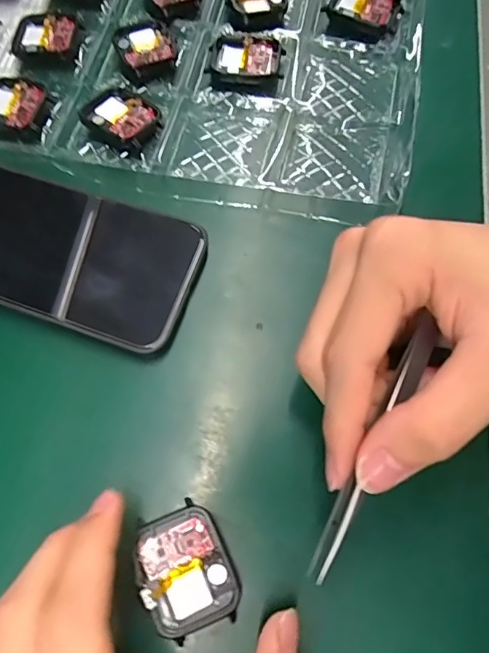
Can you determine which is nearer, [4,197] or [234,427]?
[234,427]

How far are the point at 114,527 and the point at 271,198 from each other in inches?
7.25

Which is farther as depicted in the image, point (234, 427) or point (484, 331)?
point (234, 427)

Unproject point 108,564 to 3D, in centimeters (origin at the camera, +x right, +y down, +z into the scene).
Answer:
(-4.6, 7.9, 16.3)

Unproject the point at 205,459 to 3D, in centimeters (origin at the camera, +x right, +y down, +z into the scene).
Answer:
(-2.0, 6.2, 23.1)

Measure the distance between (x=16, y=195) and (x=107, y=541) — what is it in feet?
0.64

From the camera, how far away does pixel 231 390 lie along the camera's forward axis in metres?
0.24

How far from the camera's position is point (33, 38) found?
313 mm

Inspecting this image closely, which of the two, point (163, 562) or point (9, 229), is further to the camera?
point (9, 229)

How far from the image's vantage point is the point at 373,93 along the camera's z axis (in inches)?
12.30

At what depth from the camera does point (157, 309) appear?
24.5 cm

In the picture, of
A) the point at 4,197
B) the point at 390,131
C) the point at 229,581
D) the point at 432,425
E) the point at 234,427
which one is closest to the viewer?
the point at 432,425

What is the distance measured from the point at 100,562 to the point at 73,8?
0.35 m

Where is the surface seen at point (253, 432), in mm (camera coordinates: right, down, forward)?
(3, 50, 237)

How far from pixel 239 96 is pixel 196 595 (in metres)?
0.28

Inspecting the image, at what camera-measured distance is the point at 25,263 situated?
252 millimetres

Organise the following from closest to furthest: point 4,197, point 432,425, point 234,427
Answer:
point 432,425, point 234,427, point 4,197

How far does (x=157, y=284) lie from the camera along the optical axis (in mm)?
250

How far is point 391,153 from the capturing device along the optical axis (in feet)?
0.96

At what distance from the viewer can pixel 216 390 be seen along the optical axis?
0.25 m

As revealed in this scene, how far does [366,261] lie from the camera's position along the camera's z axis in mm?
188

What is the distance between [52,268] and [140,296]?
0.05 meters

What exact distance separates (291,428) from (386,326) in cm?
7.9
